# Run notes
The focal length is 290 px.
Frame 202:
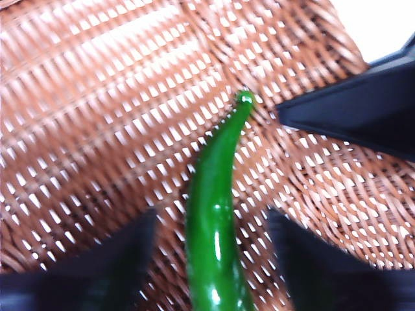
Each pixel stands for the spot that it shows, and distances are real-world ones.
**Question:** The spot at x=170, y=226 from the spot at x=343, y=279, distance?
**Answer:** 6.5 cm

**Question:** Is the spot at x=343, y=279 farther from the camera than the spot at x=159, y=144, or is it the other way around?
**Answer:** The spot at x=159, y=144

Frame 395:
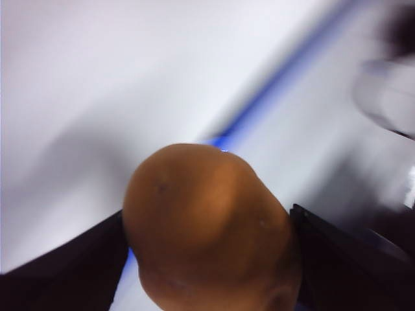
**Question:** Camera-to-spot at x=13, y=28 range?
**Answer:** 17.9 cm

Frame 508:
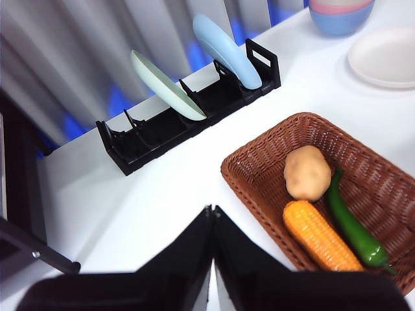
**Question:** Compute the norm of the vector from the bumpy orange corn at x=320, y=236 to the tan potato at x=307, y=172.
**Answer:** 9.2 cm

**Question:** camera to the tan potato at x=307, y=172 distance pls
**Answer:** 42.7 cm

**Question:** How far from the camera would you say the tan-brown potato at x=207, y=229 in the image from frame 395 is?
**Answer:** 9.2 cm

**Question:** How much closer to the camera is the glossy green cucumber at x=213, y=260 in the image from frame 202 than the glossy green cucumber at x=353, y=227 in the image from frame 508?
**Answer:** 30.0 cm

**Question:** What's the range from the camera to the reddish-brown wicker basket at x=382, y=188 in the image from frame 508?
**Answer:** 42.3 cm

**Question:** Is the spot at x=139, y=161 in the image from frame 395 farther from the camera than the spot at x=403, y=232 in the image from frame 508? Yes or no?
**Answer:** No

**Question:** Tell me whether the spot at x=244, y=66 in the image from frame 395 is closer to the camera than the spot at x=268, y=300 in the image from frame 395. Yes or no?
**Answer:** No

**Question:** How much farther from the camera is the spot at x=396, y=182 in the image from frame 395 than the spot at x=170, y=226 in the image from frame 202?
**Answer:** 31.3 cm

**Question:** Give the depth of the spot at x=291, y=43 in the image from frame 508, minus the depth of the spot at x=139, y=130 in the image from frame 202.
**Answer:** 68.5 cm

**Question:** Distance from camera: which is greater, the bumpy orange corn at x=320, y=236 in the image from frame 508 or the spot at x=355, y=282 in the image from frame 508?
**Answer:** The bumpy orange corn at x=320, y=236 in the image from frame 508

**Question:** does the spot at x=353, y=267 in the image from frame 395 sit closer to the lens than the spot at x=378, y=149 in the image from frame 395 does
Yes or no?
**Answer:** Yes

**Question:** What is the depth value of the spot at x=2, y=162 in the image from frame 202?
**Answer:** 9.4 cm

